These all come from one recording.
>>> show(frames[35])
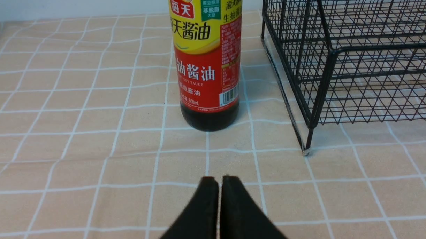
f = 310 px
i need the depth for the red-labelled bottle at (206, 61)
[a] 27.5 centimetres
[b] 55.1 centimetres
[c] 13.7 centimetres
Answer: a
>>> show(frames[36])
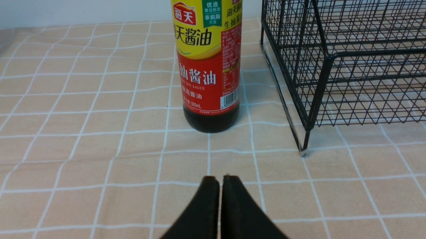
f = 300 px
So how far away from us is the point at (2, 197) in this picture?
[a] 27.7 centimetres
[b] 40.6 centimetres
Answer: a
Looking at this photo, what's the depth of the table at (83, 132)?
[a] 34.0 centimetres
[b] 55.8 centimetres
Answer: a
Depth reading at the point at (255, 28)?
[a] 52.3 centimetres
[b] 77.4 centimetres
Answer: a
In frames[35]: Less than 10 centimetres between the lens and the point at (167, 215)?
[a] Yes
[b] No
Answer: b
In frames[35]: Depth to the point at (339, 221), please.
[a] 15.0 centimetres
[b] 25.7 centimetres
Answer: b
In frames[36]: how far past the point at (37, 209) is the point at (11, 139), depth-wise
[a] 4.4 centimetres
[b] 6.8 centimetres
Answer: b
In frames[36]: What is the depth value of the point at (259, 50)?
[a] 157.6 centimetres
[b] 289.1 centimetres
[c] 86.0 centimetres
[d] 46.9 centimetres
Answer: d
